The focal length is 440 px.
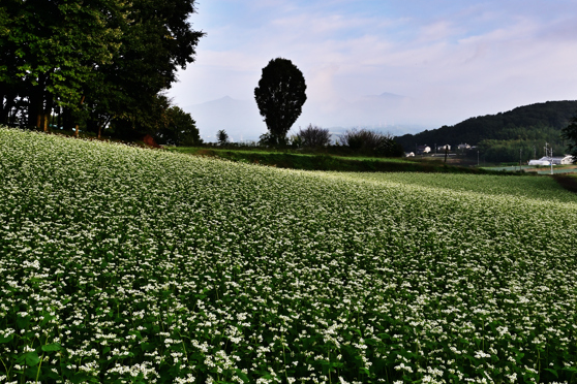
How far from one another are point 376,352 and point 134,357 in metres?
3.14

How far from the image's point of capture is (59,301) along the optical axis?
667 centimetres

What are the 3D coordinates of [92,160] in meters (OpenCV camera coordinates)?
(-8.48, -1.44, 19.48)

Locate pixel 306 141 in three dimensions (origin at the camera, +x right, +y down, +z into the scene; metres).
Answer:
(2.30, -6.12, 52.09)

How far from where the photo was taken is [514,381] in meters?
5.56

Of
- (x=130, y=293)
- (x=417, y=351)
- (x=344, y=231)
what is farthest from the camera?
(x=344, y=231)

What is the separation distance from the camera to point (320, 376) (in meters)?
5.69

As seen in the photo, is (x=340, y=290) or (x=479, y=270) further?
(x=479, y=270)

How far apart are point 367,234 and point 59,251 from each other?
25.3 feet

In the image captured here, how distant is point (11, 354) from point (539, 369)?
6.73m

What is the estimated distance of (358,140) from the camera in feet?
175

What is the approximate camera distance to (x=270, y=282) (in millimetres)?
8384

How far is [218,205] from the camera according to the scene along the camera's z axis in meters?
14.2

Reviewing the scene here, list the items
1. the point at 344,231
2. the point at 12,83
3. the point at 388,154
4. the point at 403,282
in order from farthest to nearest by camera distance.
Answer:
the point at 388,154, the point at 12,83, the point at 344,231, the point at 403,282

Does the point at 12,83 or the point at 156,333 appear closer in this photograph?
the point at 156,333

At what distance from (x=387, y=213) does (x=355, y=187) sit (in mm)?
6656

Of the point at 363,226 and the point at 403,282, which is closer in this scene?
the point at 403,282

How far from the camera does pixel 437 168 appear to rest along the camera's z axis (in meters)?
48.5

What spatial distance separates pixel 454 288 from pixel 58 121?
1405 inches

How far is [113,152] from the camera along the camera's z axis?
76.9 feet

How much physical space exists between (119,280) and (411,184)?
25413 millimetres

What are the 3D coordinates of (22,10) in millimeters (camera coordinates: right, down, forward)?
(-16644, -11463, 27457)

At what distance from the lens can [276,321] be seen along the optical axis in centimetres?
700
